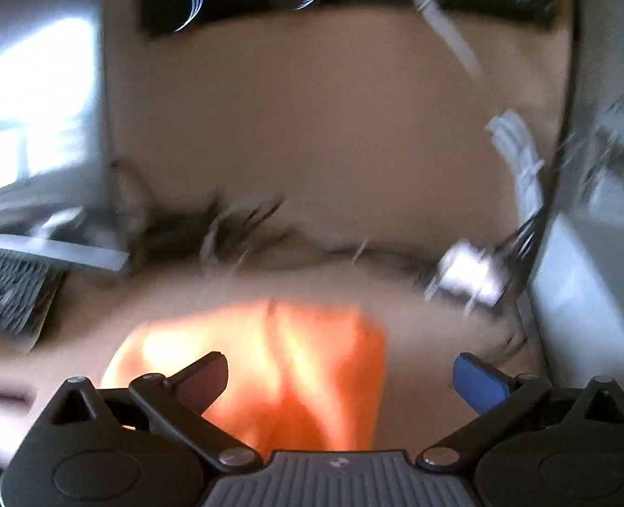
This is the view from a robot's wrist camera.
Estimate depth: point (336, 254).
I'd say 0.398 meters.
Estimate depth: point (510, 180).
I'd say 0.364 meters.
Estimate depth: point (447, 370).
I'd say 0.251 meters.
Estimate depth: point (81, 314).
I'd say 0.329 meters.
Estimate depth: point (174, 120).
I'd say 0.440 meters.
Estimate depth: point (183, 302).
I'd say 0.340 meters.
